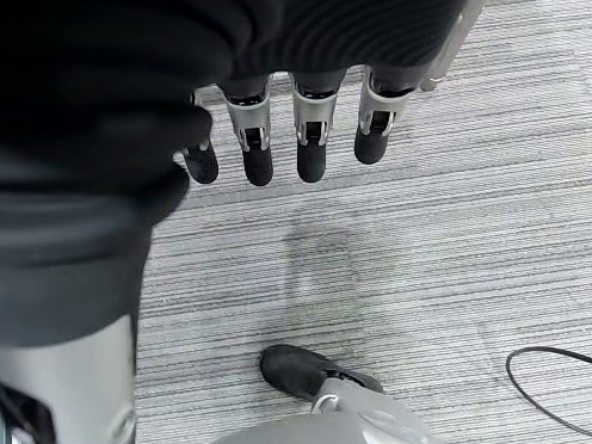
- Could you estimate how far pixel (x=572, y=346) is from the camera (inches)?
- 23.9in
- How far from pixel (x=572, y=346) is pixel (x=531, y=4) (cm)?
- 60.5cm
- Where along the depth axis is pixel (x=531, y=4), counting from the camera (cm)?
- 71.0cm
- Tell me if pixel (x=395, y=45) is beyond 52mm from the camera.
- Yes
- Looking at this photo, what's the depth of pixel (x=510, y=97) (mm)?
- 678mm
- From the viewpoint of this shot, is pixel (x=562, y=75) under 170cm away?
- Yes
